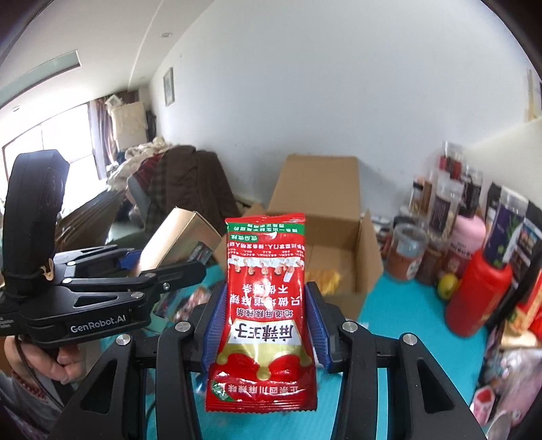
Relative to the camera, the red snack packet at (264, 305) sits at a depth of 11.0 centimeters.
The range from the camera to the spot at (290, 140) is 76.1 centimeters.
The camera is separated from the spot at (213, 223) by 94.9 centimeters.
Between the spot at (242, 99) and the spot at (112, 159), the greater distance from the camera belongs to the spot at (112, 159).
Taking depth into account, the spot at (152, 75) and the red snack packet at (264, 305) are 310.1 centimeters apart.
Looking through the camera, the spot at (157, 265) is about 14.0 centimeters away.
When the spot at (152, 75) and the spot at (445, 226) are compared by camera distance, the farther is the spot at (152, 75).
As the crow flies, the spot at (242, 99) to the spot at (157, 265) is 98.9 centimeters.
